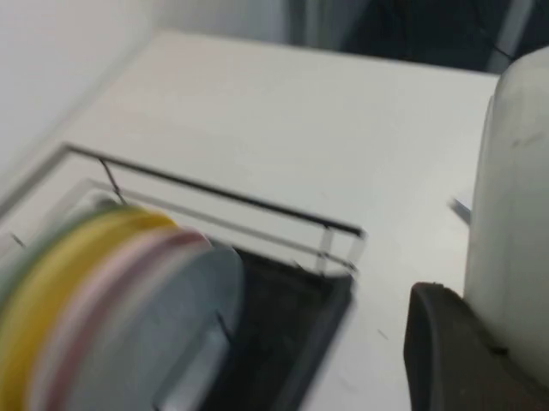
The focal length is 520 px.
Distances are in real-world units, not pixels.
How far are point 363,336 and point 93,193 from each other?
350mm

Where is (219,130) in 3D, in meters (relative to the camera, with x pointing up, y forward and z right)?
(0.103, 0.650, -0.062)

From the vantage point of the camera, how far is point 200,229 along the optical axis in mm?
563

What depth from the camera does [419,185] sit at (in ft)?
1.85

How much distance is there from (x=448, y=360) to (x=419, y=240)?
462mm

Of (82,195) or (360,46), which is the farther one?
(360,46)

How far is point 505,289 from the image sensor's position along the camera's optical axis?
92mm

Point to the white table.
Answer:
(283, 120)

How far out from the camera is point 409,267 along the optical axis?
20.00 inches

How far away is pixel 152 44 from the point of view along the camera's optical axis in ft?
2.54

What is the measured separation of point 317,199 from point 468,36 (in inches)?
62.96

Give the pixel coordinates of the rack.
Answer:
(283, 335)

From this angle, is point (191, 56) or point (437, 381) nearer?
point (437, 381)

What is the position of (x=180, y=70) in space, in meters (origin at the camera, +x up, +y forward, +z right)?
(0.199, 0.730, -0.124)

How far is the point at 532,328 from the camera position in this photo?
0.299 ft

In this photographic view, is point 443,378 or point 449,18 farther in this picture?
point 449,18

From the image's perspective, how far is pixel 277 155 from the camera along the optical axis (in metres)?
0.61

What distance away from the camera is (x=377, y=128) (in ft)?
2.04

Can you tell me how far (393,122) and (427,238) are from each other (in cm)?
16.8
